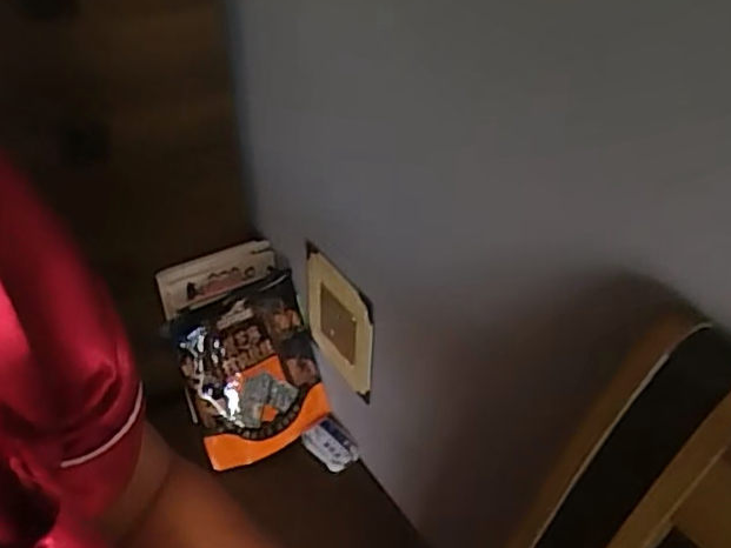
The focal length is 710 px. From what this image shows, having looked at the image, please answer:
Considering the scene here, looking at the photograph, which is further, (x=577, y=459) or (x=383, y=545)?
(x=383, y=545)

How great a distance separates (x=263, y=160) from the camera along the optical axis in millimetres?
1078

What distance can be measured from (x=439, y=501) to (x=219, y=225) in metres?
0.542

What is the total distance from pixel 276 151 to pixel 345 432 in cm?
44.8

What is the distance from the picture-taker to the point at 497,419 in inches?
31.99

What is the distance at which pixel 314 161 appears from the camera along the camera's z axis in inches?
37.80

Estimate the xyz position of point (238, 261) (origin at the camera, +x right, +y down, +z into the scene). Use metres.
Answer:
(-0.205, -0.019, 1.137)

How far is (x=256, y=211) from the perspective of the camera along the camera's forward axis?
1138 mm

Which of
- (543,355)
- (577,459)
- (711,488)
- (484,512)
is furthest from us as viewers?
(484,512)

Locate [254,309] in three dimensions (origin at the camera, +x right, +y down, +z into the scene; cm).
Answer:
(-17.3, 5.7, 109.4)

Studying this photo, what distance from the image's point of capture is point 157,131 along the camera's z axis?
40.70 inches

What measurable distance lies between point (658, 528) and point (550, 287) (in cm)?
27.4

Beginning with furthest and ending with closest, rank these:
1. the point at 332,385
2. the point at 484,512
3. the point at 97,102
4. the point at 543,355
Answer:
1. the point at 332,385
2. the point at 97,102
3. the point at 484,512
4. the point at 543,355

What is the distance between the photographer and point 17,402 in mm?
175

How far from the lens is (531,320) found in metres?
0.712

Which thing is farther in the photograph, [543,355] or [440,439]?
[440,439]

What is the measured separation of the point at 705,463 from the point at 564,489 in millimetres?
101

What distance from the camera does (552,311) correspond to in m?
0.681

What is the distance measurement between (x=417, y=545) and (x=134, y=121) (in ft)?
2.364

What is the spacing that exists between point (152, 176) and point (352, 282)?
355mm

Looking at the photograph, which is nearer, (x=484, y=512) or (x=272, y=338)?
(x=484, y=512)

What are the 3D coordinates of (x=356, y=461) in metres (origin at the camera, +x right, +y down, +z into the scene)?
(-0.015, 0.299, 1.108)

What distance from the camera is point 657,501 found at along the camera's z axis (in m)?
0.430
